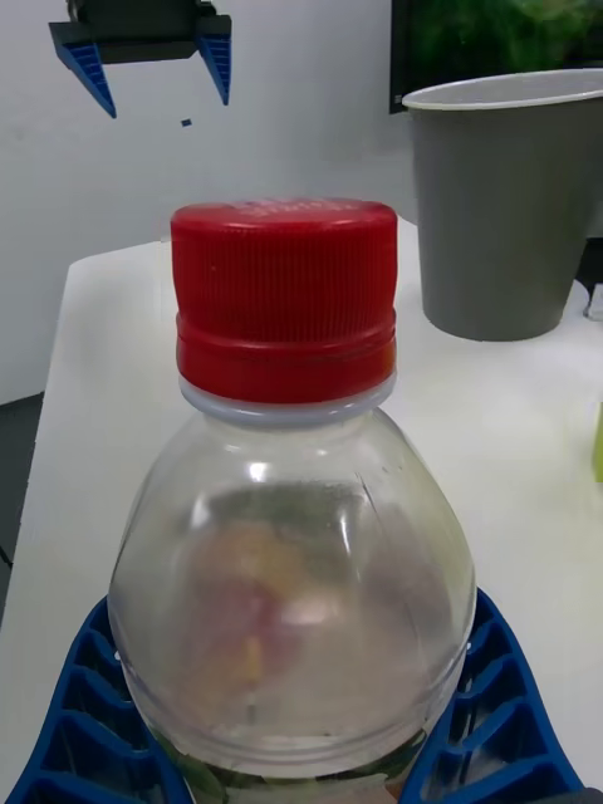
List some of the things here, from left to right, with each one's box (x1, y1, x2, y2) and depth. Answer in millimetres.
- black monitor: [391, 0, 603, 113]; 1416 mm
- gray cup: [405, 68, 603, 340]; 417 mm

